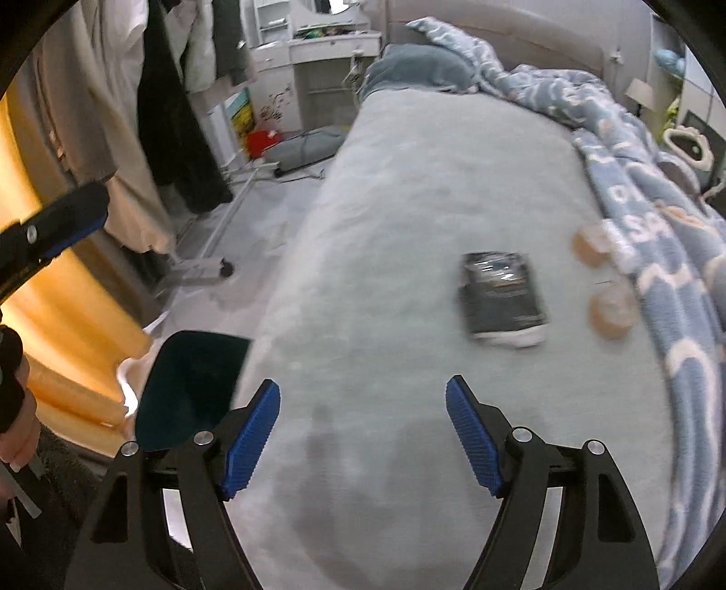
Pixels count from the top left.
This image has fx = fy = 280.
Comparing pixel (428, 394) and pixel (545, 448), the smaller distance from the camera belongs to pixel (545, 448).
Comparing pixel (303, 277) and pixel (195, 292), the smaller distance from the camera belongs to pixel (303, 277).
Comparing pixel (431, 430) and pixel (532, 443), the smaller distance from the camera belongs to pixel (532, 443).
